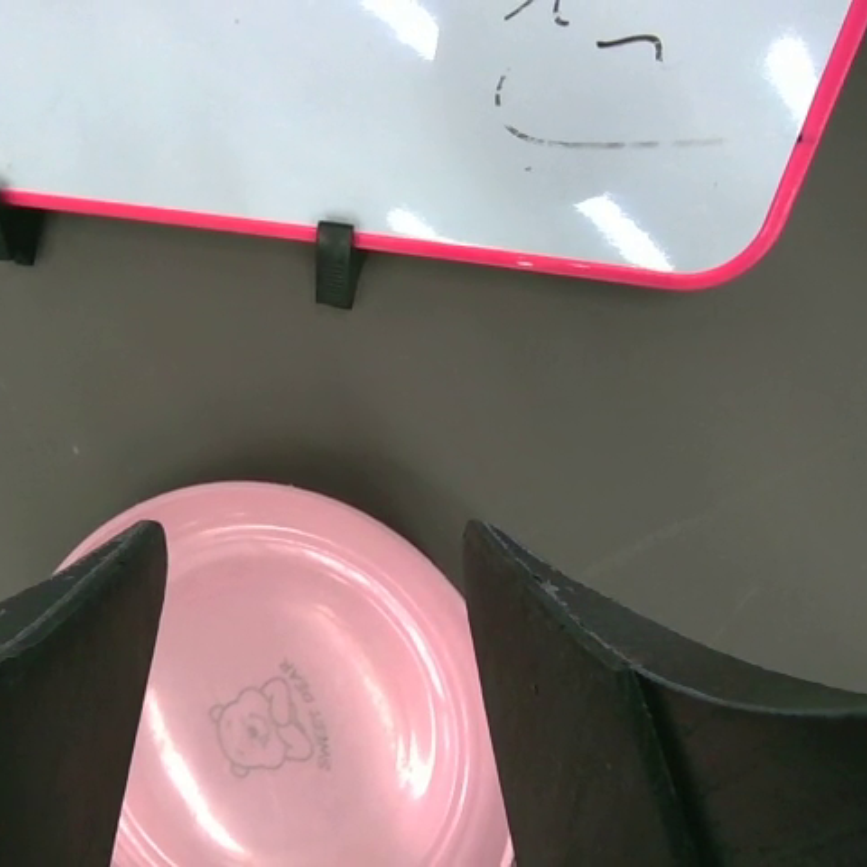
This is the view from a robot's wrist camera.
Question: Which is closer to the manipulator's fingertips, the small black clip @ column 8, row 226 or the whiteboard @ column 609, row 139?
Answer: The whiteboard.

